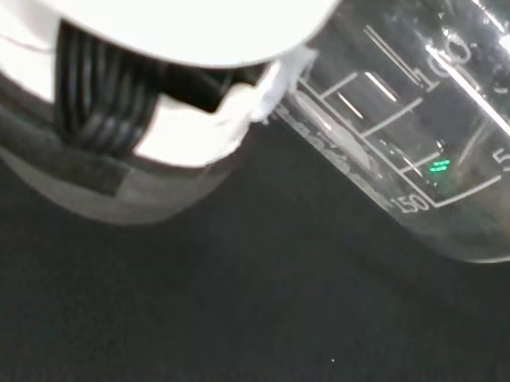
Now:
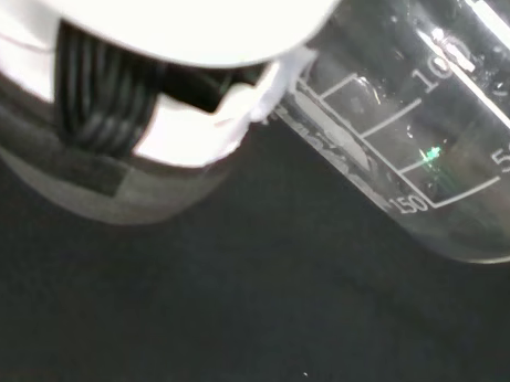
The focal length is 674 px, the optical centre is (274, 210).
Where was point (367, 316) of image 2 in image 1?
[392, 304]
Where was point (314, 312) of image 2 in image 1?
[342, 301]
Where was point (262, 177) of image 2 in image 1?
[296, 165]
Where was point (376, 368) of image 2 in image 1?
[399, 355]
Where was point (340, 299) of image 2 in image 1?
[366, 288]
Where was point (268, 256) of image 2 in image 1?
[299, 245]
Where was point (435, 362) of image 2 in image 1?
[454, 350]
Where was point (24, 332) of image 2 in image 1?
[64, 317]
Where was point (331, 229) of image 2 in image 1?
[360, 218]
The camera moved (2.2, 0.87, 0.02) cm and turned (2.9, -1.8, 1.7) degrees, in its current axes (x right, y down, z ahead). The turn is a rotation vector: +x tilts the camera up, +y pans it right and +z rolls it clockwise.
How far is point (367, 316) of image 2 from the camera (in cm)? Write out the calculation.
Match in image 1: (392, 304)
Lens distortion: small
With the camera's turn undone = (392, 304) rotated by (-2.9, 1.8, -1.7) degrees = (418, 336)
Disparity in x = 418 - 367 = 51 px
Pixels from centre = 418 - 274 = 144 px
Depth = (focal length × move right - pixels from centre × move ahead) / disparity = (674 × 2.2 - 144 × 0.02) / 51 = (1482.8 - 2.88) / 51 = 1479.92 / 51 = 29.0 cm
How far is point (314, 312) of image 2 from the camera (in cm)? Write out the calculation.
Match in image 1: (342, 301)
Lens distortion: small
With the camera's turn undone = (342, 301) rotated by (-2.9, 1.8, -1.7) degrees = (367, 334)
Disparity in x = 367 - 314 = 53 px
Pixels from centre = 367 - 274 = 93 px
Depth = (focal length × move right - pixels from centre × move ahead) / disparity = (674 × 2.2 - 93 × 0.02) / 53 = (1482.8 - 1.86) / 53 = 1480.94 / 53 = 27.9 cm
